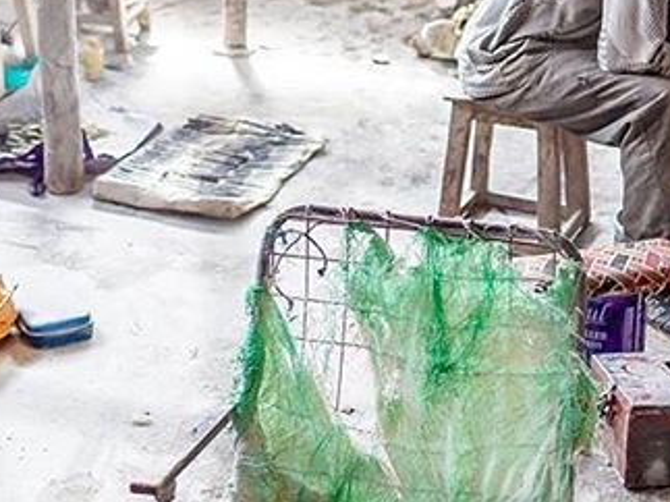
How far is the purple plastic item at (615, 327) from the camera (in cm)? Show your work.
Edge pixels: (615, 292), (615, 354)
Real span ≈ 16.7 cm
Span in pixels = 354 − 292 = 62 px
Focal length ≈ 1570 px
Depth = focal length × real span ÷ span in pixels = 1570 × 16.7 ÷ 62 = 422.9 cm
